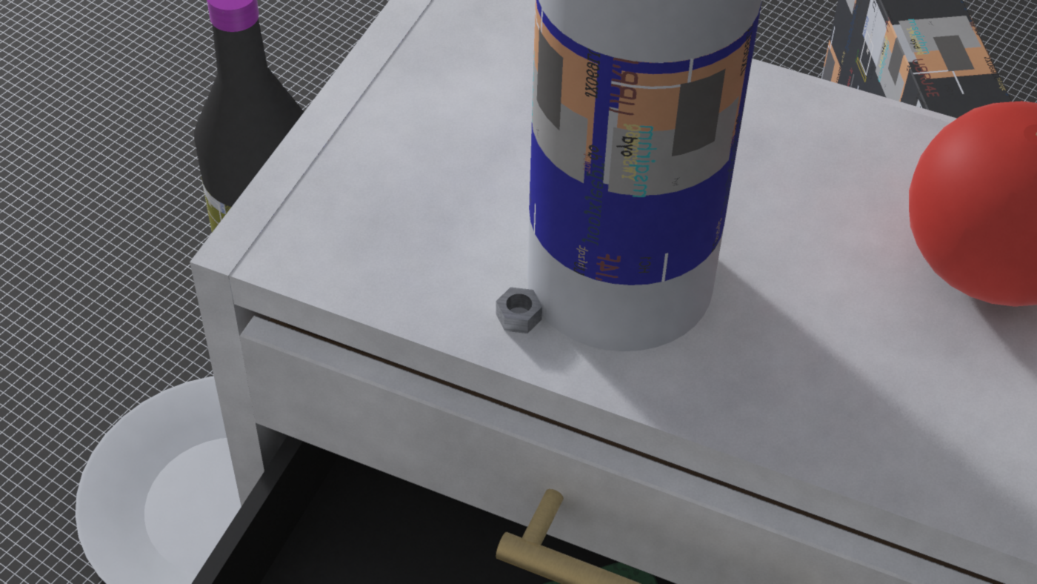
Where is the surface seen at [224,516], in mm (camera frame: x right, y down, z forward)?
(-198, 151, 1086)

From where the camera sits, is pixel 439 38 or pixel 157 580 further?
pixel 157 580

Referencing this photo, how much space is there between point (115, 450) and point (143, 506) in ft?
0.15

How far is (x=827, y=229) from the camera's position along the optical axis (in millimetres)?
677

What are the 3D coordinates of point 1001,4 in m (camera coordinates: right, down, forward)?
(0.435, -0.260, 1.454)

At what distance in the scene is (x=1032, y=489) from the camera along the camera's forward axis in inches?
23.39

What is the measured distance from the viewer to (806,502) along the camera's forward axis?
60.3cm

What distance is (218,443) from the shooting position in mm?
1125

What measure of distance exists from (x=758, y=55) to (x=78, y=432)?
25.94 inches

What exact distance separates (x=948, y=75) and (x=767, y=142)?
0.27 m

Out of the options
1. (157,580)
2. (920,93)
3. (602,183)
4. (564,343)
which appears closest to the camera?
(602,183)

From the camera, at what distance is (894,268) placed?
0.66 meters

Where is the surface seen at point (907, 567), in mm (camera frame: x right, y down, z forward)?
(144, 102, 595)

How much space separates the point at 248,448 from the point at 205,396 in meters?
0.39

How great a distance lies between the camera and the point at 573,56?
53.0cm

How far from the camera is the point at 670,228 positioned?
0.58m

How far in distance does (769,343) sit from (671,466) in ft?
0.20

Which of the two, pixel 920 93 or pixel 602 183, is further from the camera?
pixel 920 93

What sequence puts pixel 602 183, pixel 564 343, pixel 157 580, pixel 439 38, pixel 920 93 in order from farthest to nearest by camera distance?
pixel 157 580 → pixel 920 93 → pixel 439 38 → pixel 564 343 → pixel 602 183

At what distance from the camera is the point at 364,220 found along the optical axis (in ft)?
2.22

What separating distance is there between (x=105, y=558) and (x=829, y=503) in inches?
23.57

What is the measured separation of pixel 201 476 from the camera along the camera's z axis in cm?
110.6
